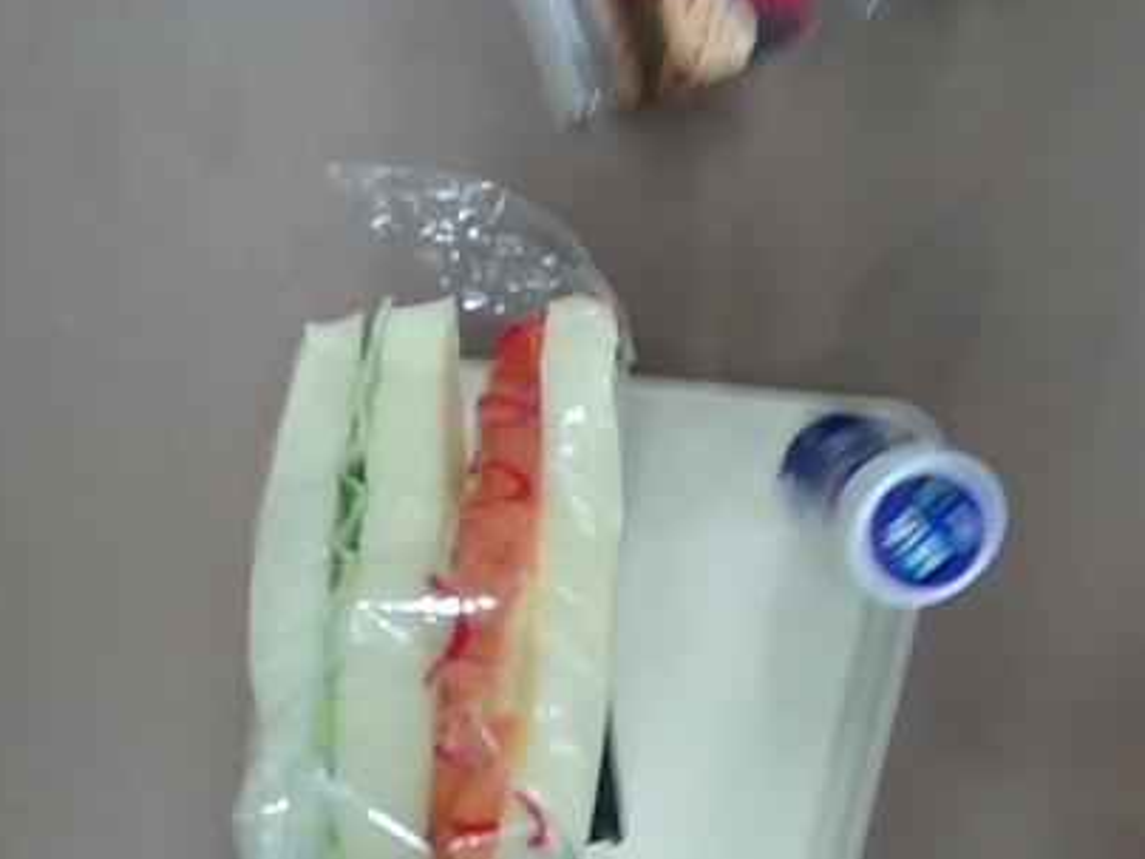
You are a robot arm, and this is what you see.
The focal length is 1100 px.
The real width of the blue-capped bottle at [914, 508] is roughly 4.8 centimeters.
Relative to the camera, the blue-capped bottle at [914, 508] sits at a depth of 37.1 centimeters.
